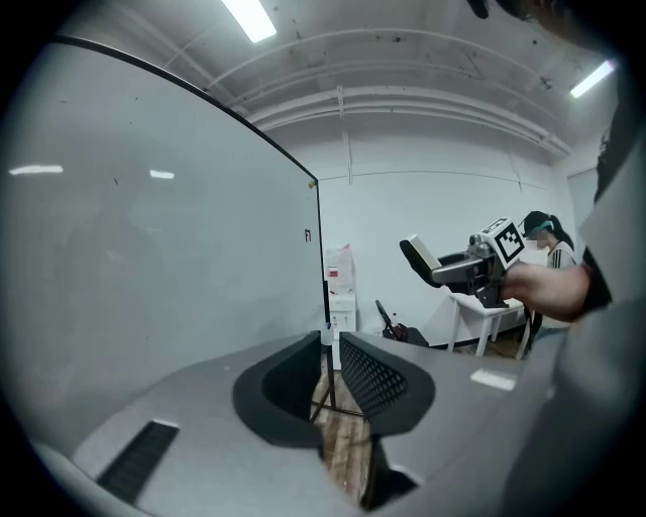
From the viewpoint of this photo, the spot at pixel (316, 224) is 78 centimeters away.
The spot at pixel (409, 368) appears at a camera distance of 6 centimeters.
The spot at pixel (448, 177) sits 138 centimeters from the camera.
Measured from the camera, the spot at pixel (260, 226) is 42 centimeters away.
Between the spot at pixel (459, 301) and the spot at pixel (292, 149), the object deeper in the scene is the spot at pixel (292, 149).
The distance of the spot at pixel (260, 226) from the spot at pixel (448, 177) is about 208 centimeters.
